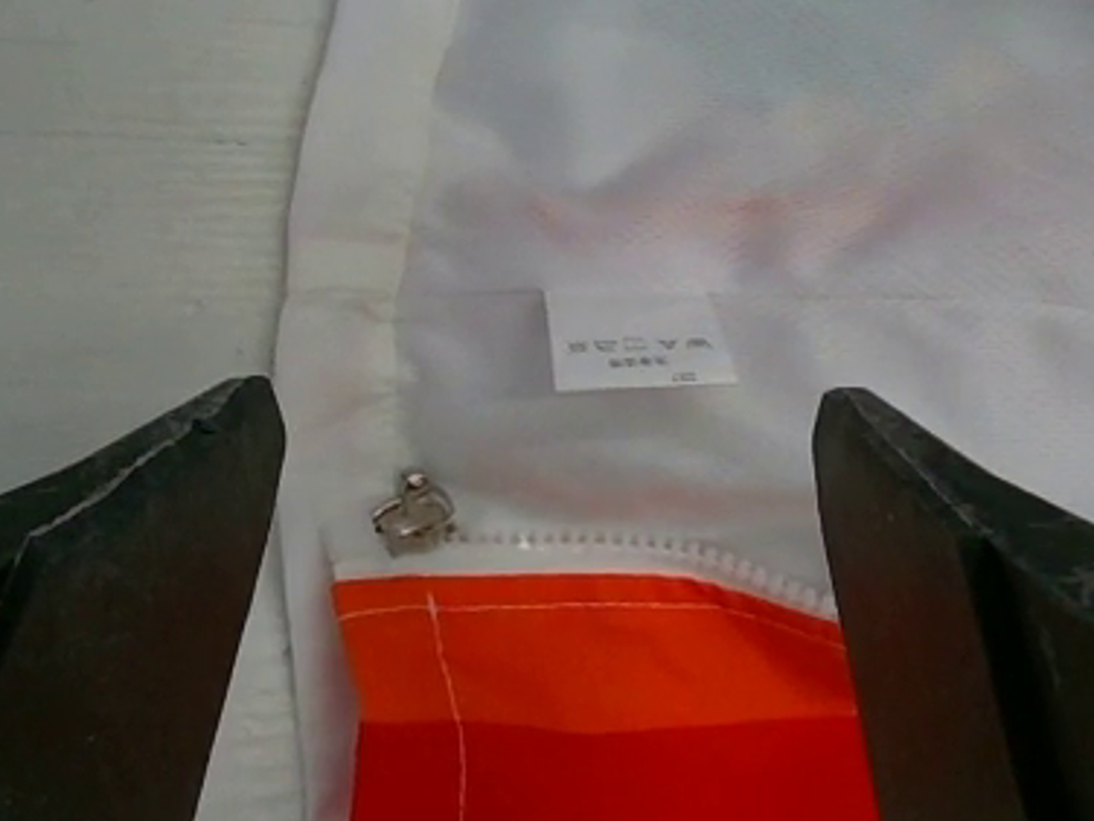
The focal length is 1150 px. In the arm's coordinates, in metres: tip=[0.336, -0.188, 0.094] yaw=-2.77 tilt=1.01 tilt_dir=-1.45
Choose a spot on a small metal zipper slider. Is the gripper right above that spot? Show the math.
Small metal zipper slider: pixel (414, 510)
Spot straight below the gripper: (411, 398)
Gap right in the picture ≈ 0.000 m
Gap up in the picture ≈ -0.022 m
Picture right, in the arm's axes = (cos(yaw), sin(yaw)) = (cos(-2.77), sin(-2.77)) = (-0.932, -0.363)
Picture up, in the arm's axes = (-sin(yaw), cos(yaw)) = (0.363, -0.932)
Move = gap right · picture right + gap up · picture up = 0.000 · (-0.932, -0.363) + (-0.022) · (0.363, -0.932) = (-0.008, 0.021) m
Target = tip + move = (0.336, -0.188) + (-0.008, 0.021) = (0.328, -0.167) m
Distance to move = √((-0.008)² + 0.021²) = 0.022 m
Lined up (within 0.02 m)? 0.022 ≥ 0.02, so no
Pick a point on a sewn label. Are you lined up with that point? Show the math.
Sewn label: pixel (638, 342)
Spot straight below the gripper: (411, 398)
Gap right in the picture ≈ 0.046 m
Gap up in the picture ≈ 0.011 m
Picture right, in the arm's axes = (cos(yaw), sin(yaw)) = (cos(-2.77), sin(-2.77)) = (-0.932, -0.363)
Picture up, in the arm's axes = (-sin(yaw), cos(yaw)) = (0.363, -0.932)
Move = gap right · picture right + gap up · picture up = 0.046 · (-0.932, -0.363) + 0.011 · (0.363, -0.932) = (-0.039, -0.027) m
Target = tip + move = (0.336, -0.188) + (-0.039, -0.027) = (0.297, -0.215) m
Distance to move = √((-0.039)² + (-0.027)²) = 0.047 m
Lined up (within 0.02 m)? 0.047 ≥ 0.02, so no
